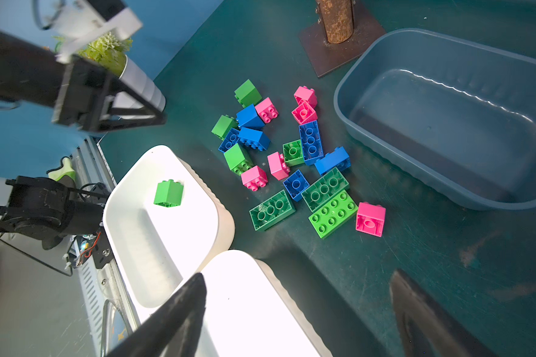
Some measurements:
Operator: The small pink brick located at column 370, row 213 sits toward which compass direction, east or west, if this photo was taken with the camera level and looking south?
Robot: West
Operator: Cropping away the half of the image with the small pink brick located at column 370, row 213, which half would be kept, left or right?
Robot: Left
